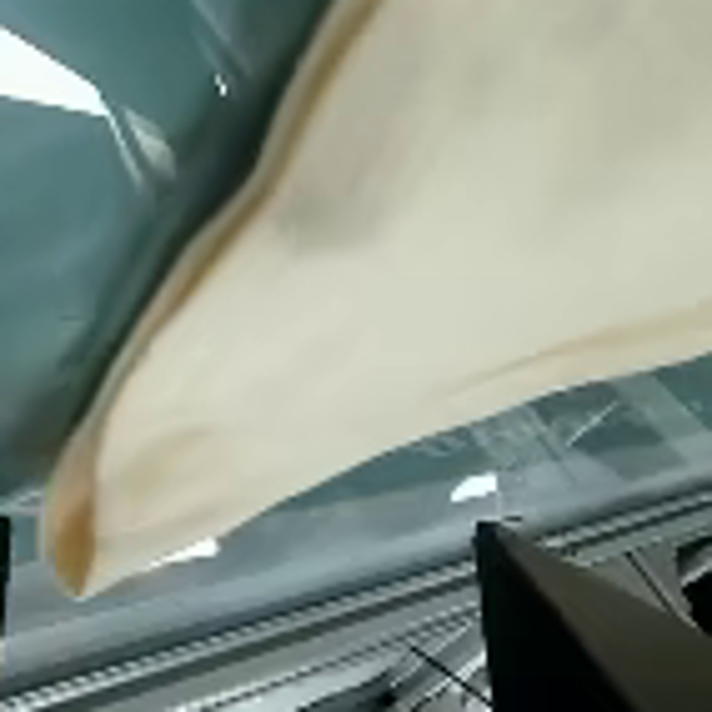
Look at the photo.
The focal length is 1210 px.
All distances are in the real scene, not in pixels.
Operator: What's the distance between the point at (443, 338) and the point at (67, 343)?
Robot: 86 mm
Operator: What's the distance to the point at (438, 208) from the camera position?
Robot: 181 mm
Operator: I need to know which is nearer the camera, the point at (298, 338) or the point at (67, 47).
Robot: the point at (67, 47)
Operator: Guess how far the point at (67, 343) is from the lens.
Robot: 160 mm
